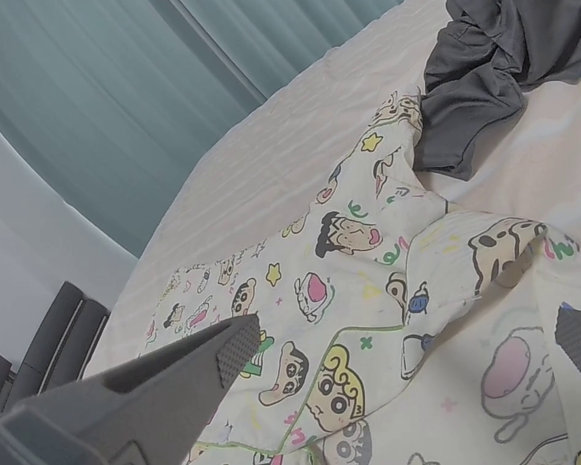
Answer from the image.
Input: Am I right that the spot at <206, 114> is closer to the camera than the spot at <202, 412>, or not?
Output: No.
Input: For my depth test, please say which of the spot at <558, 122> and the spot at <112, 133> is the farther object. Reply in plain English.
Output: The spot at <112, 133> is farther.
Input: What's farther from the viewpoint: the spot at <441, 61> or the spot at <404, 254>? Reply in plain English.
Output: The spot at <441, 61> is the more distant one.
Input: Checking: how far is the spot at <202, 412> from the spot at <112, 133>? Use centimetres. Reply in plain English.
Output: About 206.3 centimeters, straight-line.
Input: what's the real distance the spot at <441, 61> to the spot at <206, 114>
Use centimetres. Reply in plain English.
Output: The distance is about 151.9 centimeters.
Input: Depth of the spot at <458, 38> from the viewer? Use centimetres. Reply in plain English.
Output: It's 23.1 centimeters away.
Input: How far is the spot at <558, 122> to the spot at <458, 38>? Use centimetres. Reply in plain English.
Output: Roughly 13.6 centimeters in a straight line.
